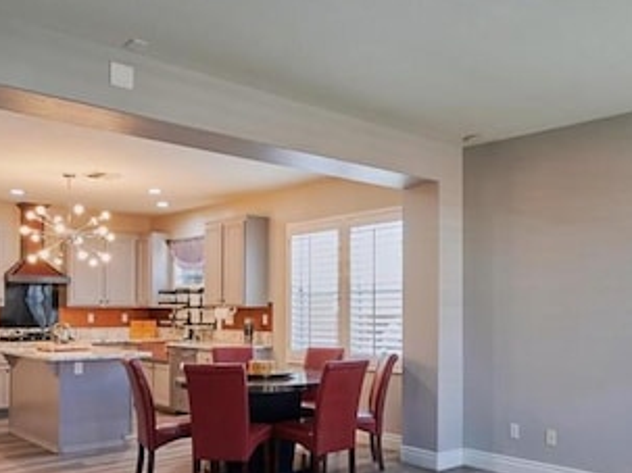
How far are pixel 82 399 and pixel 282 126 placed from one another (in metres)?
3.56

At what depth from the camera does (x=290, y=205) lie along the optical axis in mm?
8053

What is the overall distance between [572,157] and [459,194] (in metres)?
1.08

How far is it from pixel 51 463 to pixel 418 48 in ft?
15.5

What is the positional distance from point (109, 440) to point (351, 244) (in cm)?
320

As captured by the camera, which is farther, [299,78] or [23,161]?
[23,161]

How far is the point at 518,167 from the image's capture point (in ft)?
17.6

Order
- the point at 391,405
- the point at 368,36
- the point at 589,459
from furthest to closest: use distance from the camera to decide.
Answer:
the point at 391,405
the point at 589,459
the point at 368,36

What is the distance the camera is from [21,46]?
350 centimetres

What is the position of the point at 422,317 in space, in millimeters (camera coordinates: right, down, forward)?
(954, 727, 5615)

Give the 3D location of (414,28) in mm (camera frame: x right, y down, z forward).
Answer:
(521, -1059, 3461)

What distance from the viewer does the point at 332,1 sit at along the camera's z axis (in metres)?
3.21

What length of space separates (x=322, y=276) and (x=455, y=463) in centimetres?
283

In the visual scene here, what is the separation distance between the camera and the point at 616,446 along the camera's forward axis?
4.48 m

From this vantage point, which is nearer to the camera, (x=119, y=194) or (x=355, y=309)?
(x=355, y=309)

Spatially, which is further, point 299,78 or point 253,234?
point 253,234

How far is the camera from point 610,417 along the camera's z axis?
454 cm

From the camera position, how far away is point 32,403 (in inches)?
265

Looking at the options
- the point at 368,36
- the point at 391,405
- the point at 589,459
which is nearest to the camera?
the point at 368,36

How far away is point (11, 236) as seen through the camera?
9.19 meters

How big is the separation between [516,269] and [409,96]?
5.84ft

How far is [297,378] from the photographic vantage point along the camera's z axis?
17.4 ft

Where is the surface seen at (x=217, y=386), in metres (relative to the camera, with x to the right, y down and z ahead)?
(-0.68, 1.08, 4.58)
